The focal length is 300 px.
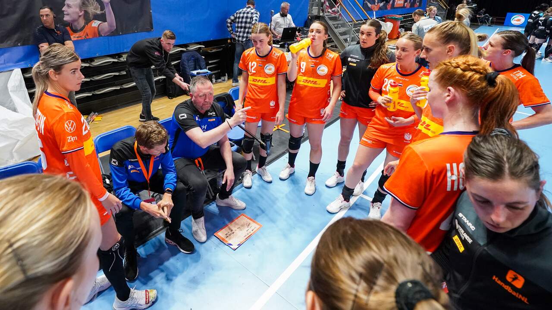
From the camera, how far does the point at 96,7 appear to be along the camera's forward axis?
5.54 meters

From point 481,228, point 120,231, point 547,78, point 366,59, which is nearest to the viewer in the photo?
point 481,228

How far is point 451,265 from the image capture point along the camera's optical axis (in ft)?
4.25

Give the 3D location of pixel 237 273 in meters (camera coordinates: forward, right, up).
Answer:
(2.65, -0.34, -1.05)

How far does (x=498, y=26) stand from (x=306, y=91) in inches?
971

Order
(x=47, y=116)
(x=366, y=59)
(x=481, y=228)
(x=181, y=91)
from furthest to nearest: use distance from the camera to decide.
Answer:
1. (x=181, y=91)
2. (x=366, y=59)
3. (x=47, y=116)
4. (x=481, y=228)

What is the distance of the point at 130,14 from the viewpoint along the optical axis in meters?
6.11

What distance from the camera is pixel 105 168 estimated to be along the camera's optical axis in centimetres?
394

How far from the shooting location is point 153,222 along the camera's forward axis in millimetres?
3137

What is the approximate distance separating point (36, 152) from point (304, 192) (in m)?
3.69

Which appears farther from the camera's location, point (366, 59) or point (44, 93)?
point (366, 59)

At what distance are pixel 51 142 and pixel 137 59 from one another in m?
3.82

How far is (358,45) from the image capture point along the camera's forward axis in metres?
3.37

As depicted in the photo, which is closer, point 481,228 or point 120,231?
point 481,228

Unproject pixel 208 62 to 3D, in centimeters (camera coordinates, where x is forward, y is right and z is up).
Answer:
(809, -183, 251)

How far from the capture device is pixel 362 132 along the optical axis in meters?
3.55

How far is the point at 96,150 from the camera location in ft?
9.64

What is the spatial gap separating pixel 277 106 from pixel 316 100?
1.89ft

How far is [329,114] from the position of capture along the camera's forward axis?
11.3ft

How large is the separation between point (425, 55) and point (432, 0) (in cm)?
2414

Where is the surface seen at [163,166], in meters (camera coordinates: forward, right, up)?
(2.75, -1.03, -0.10)

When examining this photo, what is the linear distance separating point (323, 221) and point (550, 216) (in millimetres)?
2454
